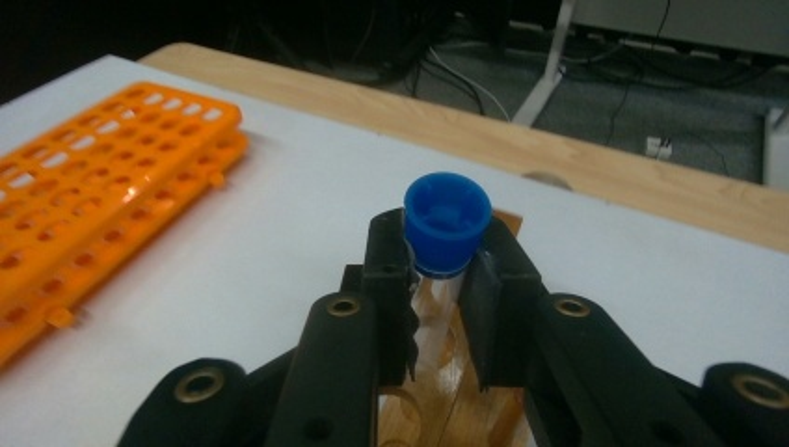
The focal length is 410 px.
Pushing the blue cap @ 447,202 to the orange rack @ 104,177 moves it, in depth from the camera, farther
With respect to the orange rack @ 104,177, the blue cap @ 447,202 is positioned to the right in the frame.
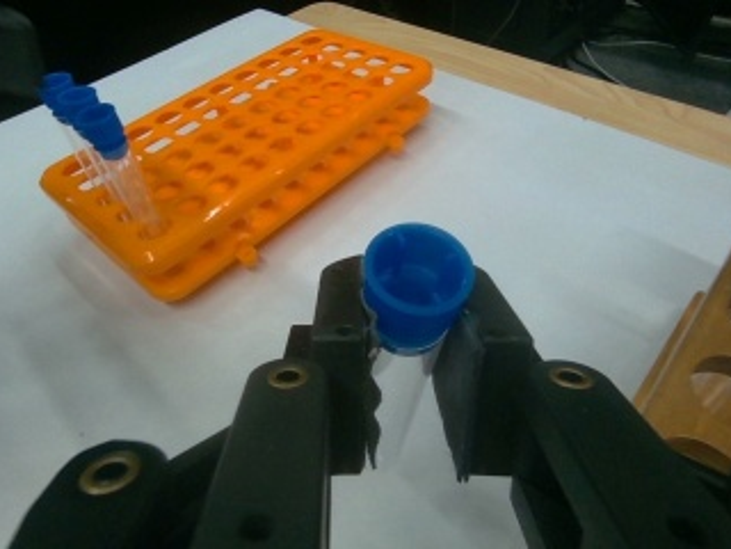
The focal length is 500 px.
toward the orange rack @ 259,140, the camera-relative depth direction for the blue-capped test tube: farther
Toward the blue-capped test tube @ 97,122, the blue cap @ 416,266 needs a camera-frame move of 11 cm to the left, 6 cm up and 11 cm forward.
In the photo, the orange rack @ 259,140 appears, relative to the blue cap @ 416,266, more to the left.
